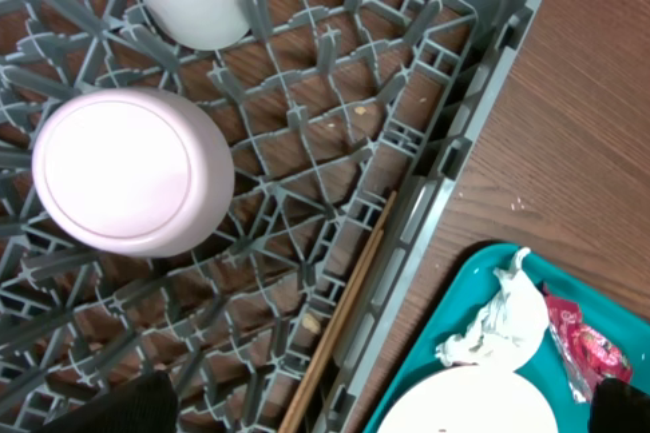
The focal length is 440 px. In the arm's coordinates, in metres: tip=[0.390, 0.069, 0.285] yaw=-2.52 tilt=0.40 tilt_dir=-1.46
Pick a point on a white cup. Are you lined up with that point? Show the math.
White cup: at (133, 155)
Where the gripper would land: (317, 246)
Offset right in the image ≈ -0.113 m
Offset up in the image ≈ 0.067 m
Image right, in the arm's axes = (cos(yaw), sin(yaw)) = (cos(-2.52), sin(-2.52)) = (-0.813, -0.582)
Image up, in the arm's axes = (-sin(yaw), cos(yaw)) = (0.582, -0.813)
Move = offset right × image right + offset up × image up = -0.113 × (-0.813, -0.582) + 0.067 × (0.582, -0.813) = (0.131, 0.011) m
Goal = tip + move = (0.390, 0.069) + (0.131, 0.011) = (0.521, 0.080) m
Length of the move = √(0.131² + 0.011²) = 0.131 m
Lined up (within 0.02 m)? 0.131 ≥ 0.02, so no
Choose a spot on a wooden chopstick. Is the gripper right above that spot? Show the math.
Wooden chopstick: at (293, 418)
Where the gripper would land: (317, 246)
Offset right in the image ≈ -0.023 m
Offset up in the image ≈ -0.150 m
Image right, in the arm's axes = (cos(yaw), sin(yaw)) = (cos(-2.52), sin(-2.52)) = (-0.813, -0.582)
Image up, in the arm's axes = (-sin(yaw), cos(yaw)) = (0.582, -0.813)
Move = offset right × image right + offset up × image up = -0.023 × (-0.813, -0.582) + (-0.150) × (0.582, -0.813) = (-0.069, 0.135) m
Goal = tip + move = (0.390, 0.069) + (-0.069, 0.135) = (0.321, 0.204) m
Length of the move = √((-0.069)² + 0.135²) = 0.152 m
Lined up (within 0.02 m)? 0.152 ≥ 0.02, so no
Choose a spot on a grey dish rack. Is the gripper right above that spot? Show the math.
Grey dish rack: at (72, 322)
Where the gripper would land: (317, 246)
Offset right in the image ≈ -0.191 m
Offset up in the image ≈ -0.057 m
Image right, in the arm's axes = (cos(yaw), sin(yaw)) = (cos(-2.52), sin(-2.52)) = (-0.813, -0.582)
Image up, in the arm's axes = (-sin(yaw), cos(yaw)) = (0.582, -0.813)
Move = offset right × image right + offset up × image up = -0.191 × (-0.813, -0.582) + (-0.057) × (0.582, -0.813) = (0.122, 0.158) m
Goal = tip + move = (0.390, 0.069) + (0.122, 0.158) = (0.512, 0.227) m
Length of the move = √(0.122² + 0.158²) = 0.200 m
Lined up (within 0.02 m)? 0.200 ≥ 0.02, so no
